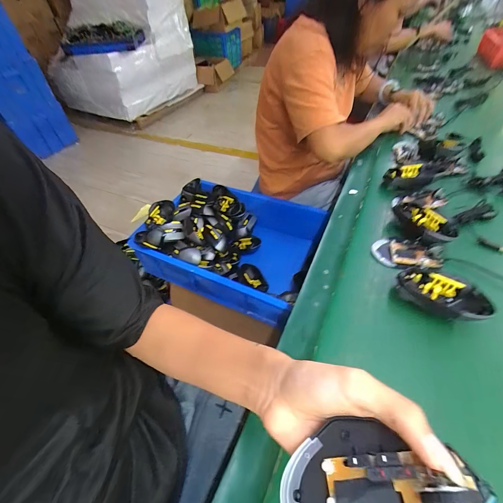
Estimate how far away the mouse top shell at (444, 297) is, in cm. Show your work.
Opposite edges: (395, 278), (493, 315)
True span ≈ 15.5 cm
Span in pixels = √((493 − 395)² + (315 − 278)²) = 105 px
Focal length ≈ 270 px
Depth = focal length × true span ÷ span in pixels = 270 × 15.5 ÷ 105 = 39.9 cm
